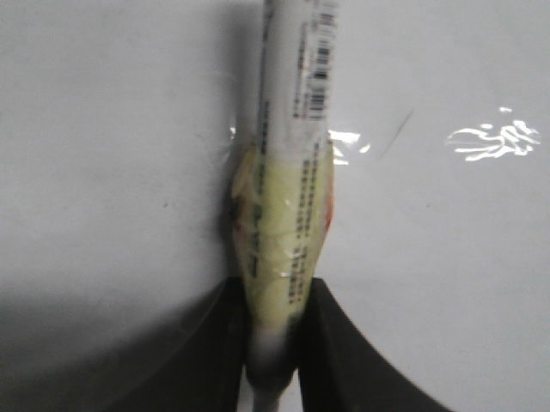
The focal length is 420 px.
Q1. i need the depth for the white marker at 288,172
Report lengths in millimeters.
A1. 89 millimeters

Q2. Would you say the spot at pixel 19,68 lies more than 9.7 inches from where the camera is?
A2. no

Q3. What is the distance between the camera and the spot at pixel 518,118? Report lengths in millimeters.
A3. 130 millimeters

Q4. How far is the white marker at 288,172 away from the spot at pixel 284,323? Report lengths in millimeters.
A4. 36 millimeters

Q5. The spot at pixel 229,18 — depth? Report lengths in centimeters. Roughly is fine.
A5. 11 centimeters

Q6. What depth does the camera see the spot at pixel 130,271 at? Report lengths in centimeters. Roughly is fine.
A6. 12 centimeters

